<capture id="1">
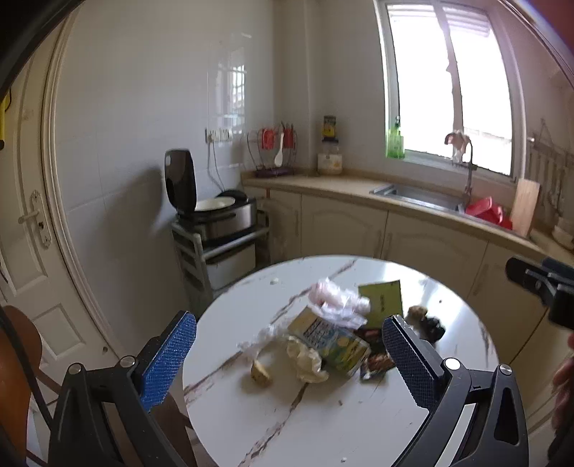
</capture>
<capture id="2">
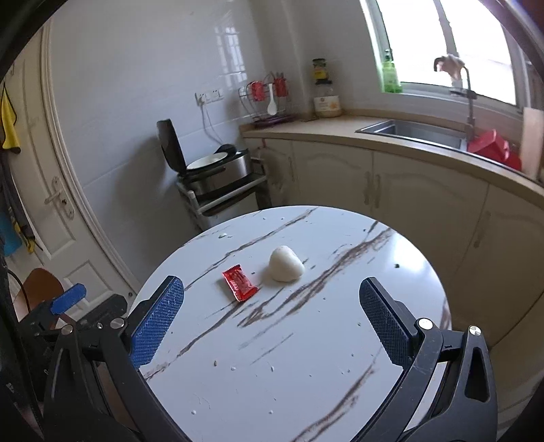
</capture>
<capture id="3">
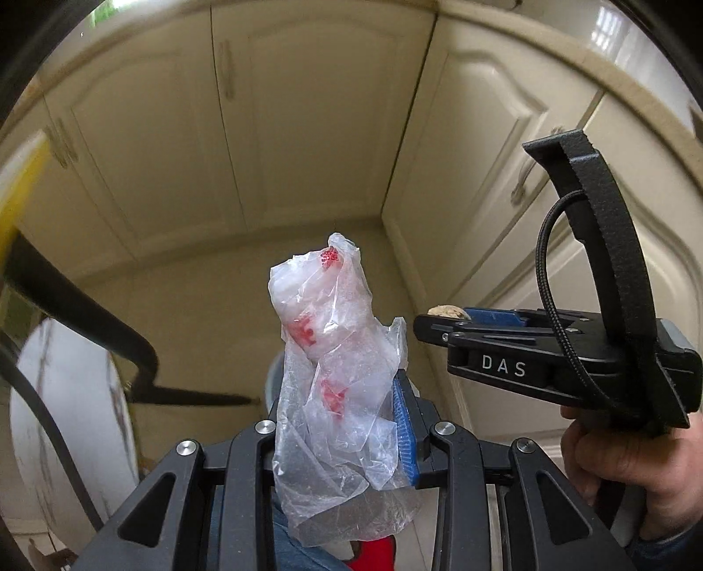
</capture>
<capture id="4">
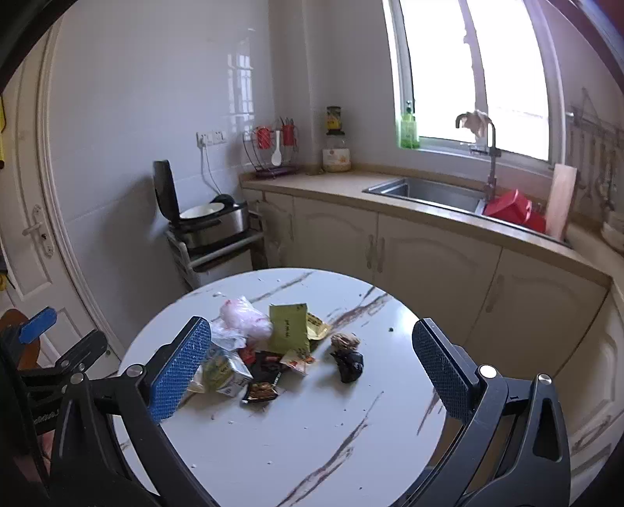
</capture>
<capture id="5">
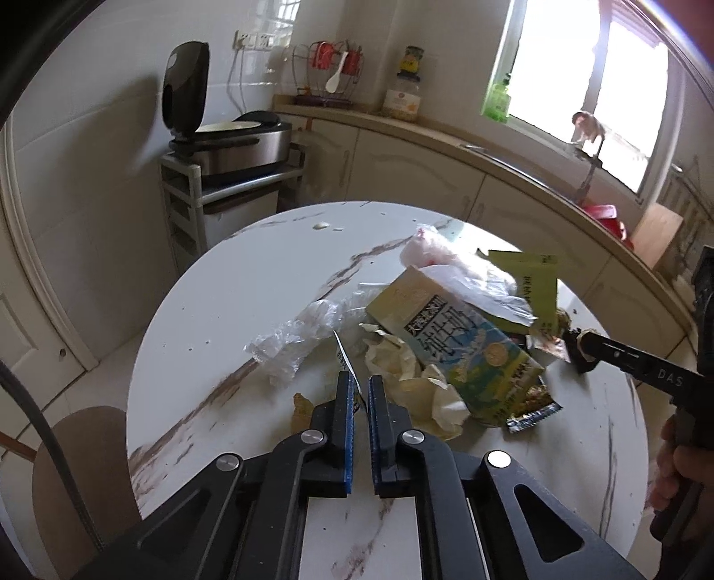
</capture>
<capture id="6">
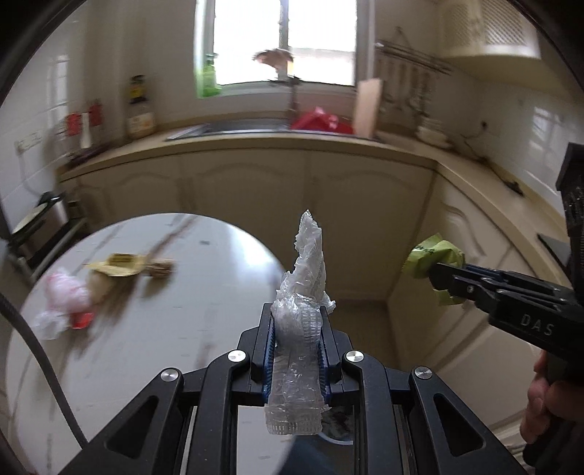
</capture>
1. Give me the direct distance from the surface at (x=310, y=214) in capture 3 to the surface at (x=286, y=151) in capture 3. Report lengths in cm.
27.5cm
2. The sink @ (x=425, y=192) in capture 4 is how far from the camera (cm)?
112.3cm
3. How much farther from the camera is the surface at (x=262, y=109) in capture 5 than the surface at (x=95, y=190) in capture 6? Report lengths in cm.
16.2cm
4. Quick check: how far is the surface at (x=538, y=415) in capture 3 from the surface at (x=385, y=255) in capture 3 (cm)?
73.0cm
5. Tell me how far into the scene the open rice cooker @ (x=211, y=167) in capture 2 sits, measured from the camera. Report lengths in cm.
98.5cm
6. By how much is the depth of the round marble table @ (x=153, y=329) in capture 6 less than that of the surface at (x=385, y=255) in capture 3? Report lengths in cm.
72.1cm
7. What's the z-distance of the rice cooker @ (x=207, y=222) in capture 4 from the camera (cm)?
100.2cm
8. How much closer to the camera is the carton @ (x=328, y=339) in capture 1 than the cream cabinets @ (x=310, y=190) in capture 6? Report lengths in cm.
50.7cm
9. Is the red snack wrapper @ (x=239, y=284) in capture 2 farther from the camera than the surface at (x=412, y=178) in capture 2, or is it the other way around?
the surface at (x=412, y=178) in capture 2
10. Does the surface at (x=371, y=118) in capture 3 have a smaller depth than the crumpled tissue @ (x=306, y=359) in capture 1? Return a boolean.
false
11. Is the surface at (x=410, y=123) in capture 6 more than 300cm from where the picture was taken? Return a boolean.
false
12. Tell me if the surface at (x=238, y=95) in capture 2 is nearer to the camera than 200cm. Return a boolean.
true
